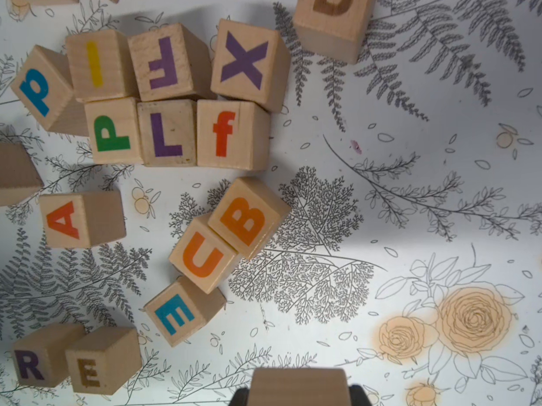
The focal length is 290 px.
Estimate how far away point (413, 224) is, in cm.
16.4
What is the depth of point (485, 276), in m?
0.16
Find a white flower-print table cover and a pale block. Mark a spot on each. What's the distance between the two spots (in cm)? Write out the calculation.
White flower-print table cover: pixel (483, 264), depth: about 16.2 cm
Pale block: pixel (202, 257), depth: about 15.8 cm
Offset in the image plane: about 15.5 cm
Depth offset = 16.2 - 15.8 = 0.4 cm
Straight-line distance = sqrt(offset in the image plane^2 + depth offset^2) = sqrt(15.5^2 + 0.4^2) = 15.5 cm
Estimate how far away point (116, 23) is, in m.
0.17
